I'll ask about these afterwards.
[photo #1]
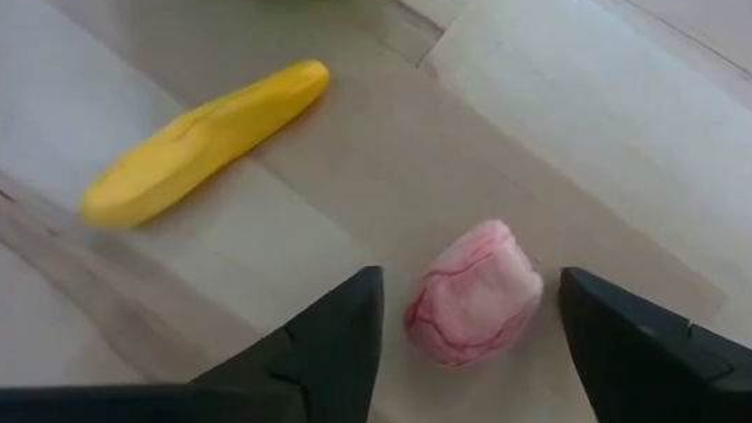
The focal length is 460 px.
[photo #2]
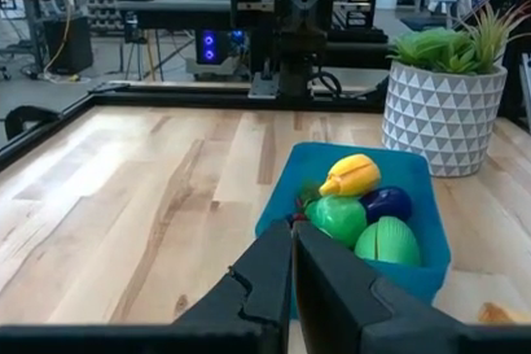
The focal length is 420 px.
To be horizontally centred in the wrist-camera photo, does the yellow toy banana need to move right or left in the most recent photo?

left

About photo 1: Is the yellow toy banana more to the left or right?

left

